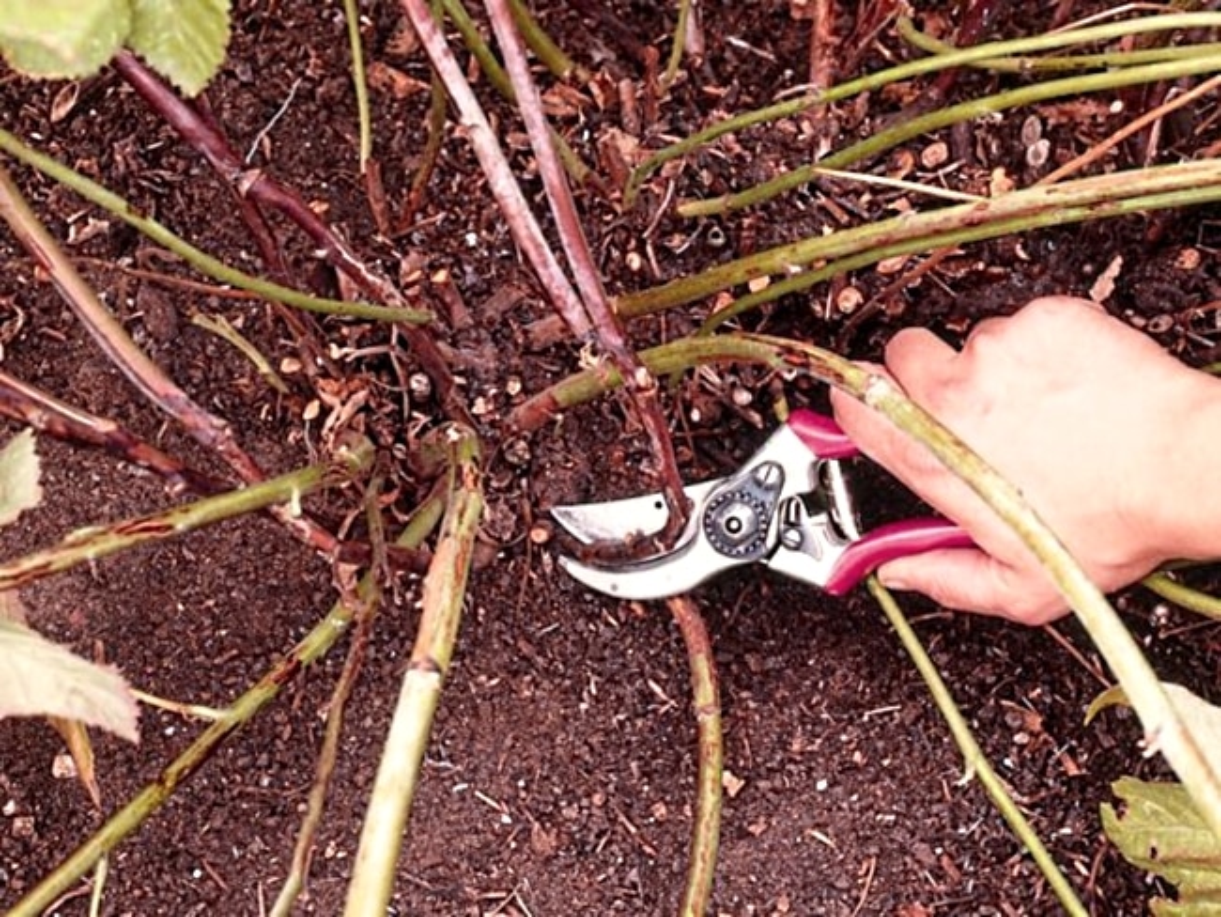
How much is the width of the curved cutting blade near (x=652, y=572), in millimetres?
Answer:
16 millimeters
